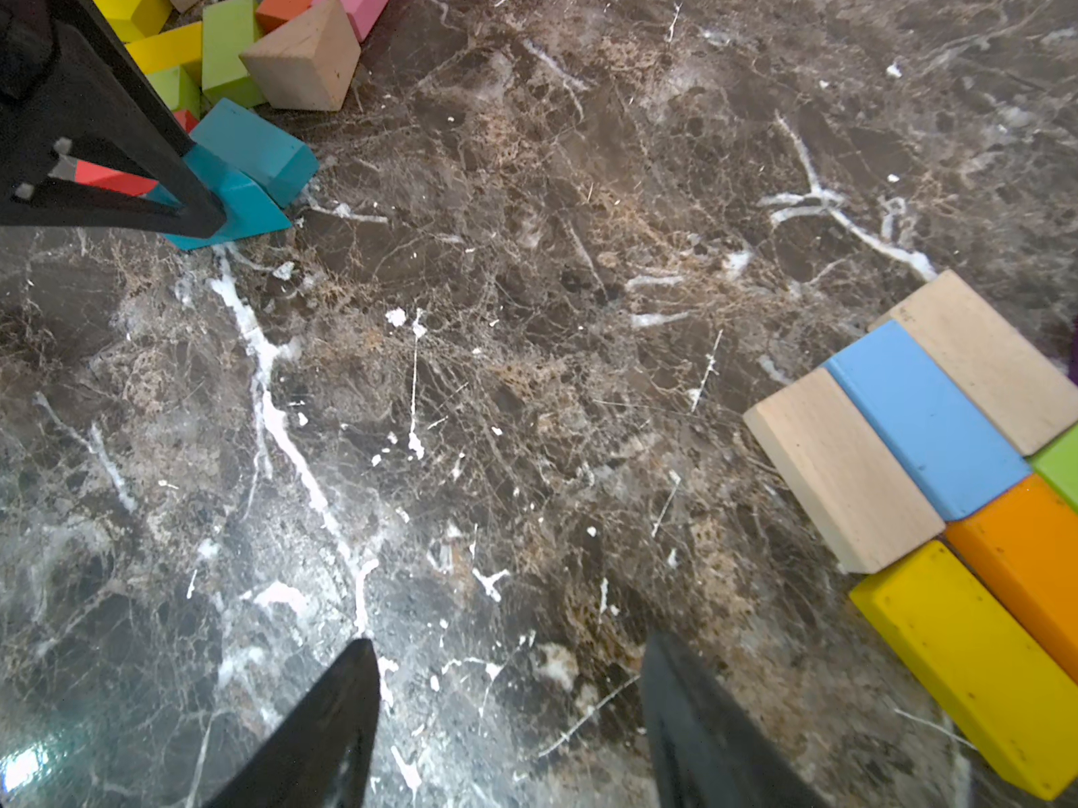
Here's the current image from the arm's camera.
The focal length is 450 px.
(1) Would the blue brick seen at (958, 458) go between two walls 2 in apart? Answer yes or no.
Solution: yes
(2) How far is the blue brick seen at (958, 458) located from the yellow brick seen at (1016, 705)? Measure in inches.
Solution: About 2.6 in.
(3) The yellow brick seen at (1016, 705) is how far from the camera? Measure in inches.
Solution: Roughly 5.1 in.
